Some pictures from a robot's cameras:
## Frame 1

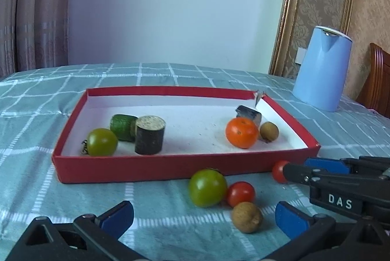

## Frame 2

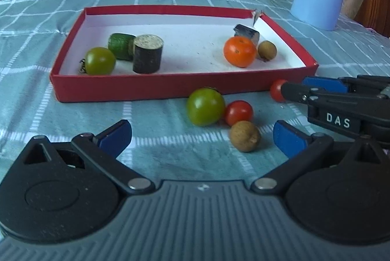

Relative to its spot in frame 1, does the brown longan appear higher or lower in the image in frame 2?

higher

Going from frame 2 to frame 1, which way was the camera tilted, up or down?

up

